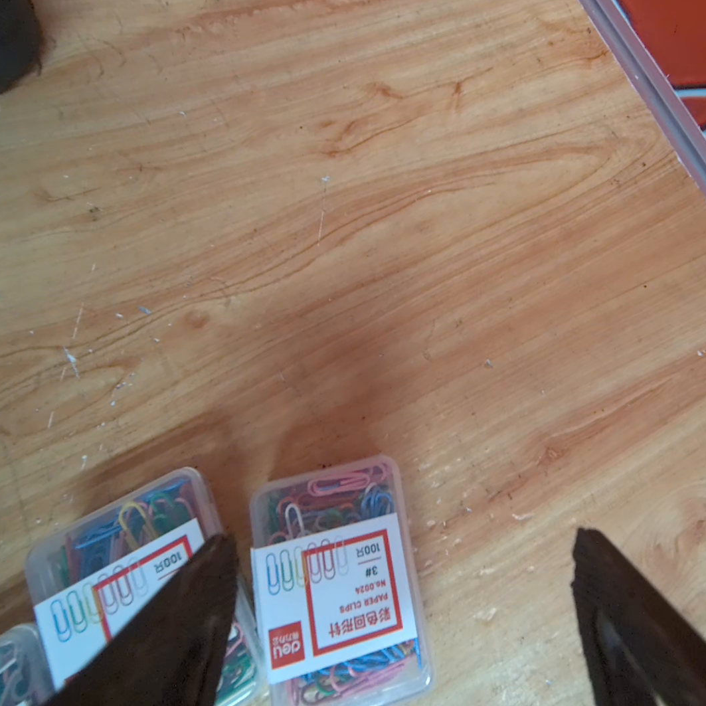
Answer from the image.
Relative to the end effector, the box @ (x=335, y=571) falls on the left.
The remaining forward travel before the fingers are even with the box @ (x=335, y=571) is 31 mm.
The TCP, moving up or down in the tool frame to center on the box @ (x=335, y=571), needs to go 50 mm down.
